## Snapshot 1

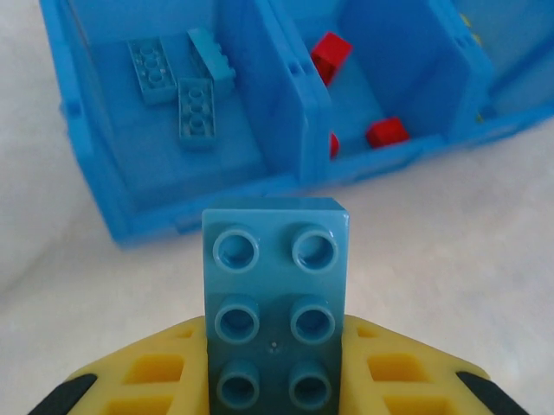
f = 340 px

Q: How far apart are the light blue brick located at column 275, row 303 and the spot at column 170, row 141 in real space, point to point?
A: 27.3cm
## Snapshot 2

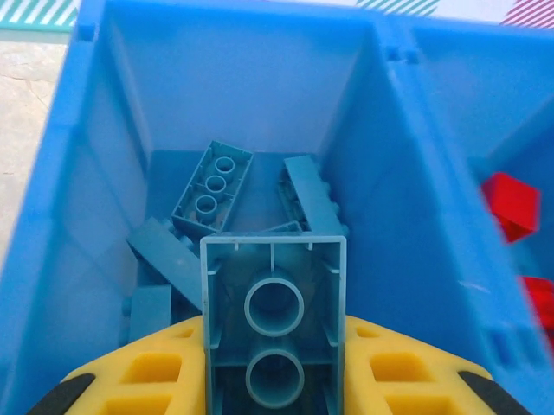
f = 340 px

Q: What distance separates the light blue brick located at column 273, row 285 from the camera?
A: 7.9cm
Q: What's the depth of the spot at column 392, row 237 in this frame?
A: 15.6cm
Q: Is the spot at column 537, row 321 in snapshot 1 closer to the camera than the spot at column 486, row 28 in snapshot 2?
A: no
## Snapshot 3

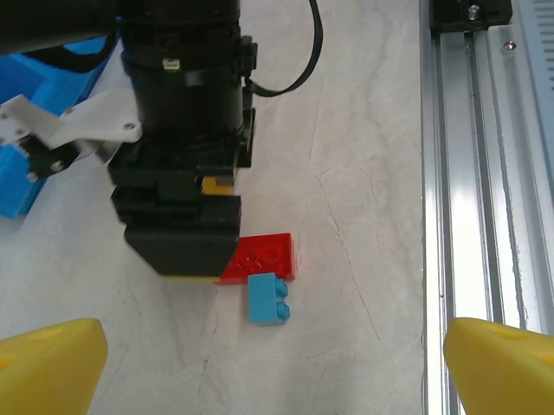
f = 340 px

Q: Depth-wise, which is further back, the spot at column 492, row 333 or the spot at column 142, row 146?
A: the spot at column 142, row 146
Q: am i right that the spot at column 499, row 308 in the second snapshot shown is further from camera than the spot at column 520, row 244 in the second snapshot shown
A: no
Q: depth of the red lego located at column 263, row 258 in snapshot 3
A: 25.2cm
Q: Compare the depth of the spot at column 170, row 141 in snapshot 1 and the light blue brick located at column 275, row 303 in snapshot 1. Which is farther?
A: the spot at column 170, row 141 in snapshot 1
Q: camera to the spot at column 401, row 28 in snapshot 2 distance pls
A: 17.5cm
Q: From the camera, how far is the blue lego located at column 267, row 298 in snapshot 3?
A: 22.9cm
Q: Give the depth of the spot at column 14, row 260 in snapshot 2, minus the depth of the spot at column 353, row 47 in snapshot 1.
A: -29.7cm
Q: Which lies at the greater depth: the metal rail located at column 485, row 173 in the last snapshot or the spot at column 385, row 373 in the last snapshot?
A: the metal rail located at column 485, row 173 in the last snapshot
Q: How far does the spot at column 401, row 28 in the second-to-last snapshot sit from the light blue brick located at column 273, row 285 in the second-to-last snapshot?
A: 16.2cm
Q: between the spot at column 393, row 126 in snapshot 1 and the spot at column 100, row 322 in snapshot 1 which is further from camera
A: the spot at column 393, row 126 in snapshot 1
